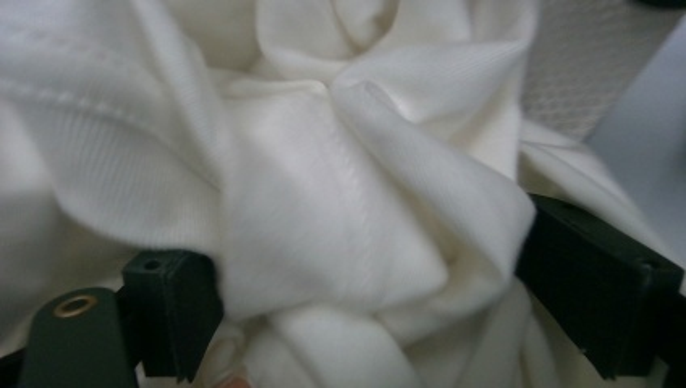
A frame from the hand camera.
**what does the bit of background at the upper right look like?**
It's a light, textured surface next to a smooth pale grey-blue area.

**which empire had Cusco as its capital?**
the Inca Empire

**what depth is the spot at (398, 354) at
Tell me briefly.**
The spot at (398, 354) lies at roughly 3.2 inches from the camera.

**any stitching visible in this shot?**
Yes, there's a line of stitching at the upper left.

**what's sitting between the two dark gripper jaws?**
bunched-up white fabric

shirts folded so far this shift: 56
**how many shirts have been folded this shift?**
56 shirts

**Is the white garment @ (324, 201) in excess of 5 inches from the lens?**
No.

